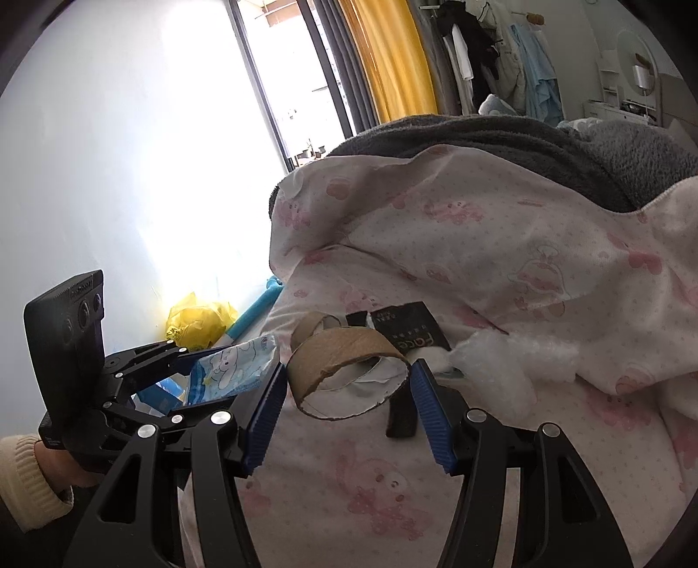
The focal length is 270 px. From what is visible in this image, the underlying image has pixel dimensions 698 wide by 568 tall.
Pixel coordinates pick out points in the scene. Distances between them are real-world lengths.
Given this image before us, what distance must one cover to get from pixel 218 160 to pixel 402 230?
1589mm

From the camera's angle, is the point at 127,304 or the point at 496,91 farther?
the point at 496,91

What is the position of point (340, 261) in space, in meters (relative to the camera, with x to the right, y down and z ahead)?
(-0.012, -0.046, 0.377)

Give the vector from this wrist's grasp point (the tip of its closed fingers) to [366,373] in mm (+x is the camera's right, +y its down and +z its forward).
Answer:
(8, 4, 6)

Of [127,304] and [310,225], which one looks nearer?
[310,225]

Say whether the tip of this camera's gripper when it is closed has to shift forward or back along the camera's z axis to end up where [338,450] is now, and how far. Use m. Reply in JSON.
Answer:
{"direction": "forward", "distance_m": 0.032}

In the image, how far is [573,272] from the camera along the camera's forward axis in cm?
15.0

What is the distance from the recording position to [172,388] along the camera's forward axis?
68.9 cm

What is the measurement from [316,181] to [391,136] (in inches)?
4.59

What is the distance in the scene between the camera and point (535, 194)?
8.32 inches

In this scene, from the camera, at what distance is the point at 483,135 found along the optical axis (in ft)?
0.868

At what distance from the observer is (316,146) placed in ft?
9.289

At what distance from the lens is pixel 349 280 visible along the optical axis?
13.16 inches

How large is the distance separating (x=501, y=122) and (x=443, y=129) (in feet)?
0.289

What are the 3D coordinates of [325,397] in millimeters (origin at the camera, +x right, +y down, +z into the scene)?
(-11, 52, 128)

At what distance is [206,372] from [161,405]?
2.289 feet

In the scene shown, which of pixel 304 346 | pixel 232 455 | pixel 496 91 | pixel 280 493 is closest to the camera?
pixel 232 455

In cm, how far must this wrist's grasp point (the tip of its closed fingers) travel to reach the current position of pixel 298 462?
9.2

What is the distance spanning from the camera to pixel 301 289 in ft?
1.157

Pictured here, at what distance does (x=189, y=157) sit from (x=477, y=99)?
5.668 ft

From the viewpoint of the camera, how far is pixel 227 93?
4.534ft

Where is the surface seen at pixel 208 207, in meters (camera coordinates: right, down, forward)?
(-0.789, -0.491, 1.315)

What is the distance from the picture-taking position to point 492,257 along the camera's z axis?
0.670 feet

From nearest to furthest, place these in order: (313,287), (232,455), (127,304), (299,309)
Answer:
(232,455) < (299,309) < (313,287) < (127,304)

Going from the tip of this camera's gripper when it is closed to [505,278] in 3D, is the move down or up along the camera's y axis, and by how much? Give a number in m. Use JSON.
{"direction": "up", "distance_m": 0.050}

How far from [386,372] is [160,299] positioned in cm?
121.2

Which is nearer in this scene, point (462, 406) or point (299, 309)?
point (462, 406)
